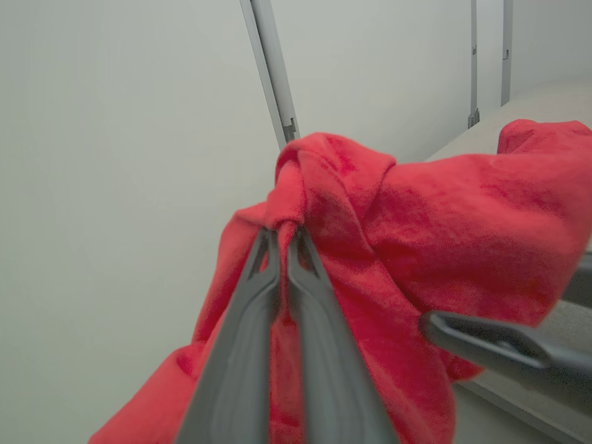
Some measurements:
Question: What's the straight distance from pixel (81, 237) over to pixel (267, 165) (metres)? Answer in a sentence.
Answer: It's about 0.390 meters.

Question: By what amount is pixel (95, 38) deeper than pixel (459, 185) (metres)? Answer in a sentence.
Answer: Depth difference is 0.321 meters.

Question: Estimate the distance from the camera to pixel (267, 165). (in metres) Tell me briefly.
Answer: Close to 0.692 meters.

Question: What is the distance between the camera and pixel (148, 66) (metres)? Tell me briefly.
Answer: 0.482 meters from the camera.

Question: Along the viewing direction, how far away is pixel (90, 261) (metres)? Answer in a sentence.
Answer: It's about 0.485 meters away.

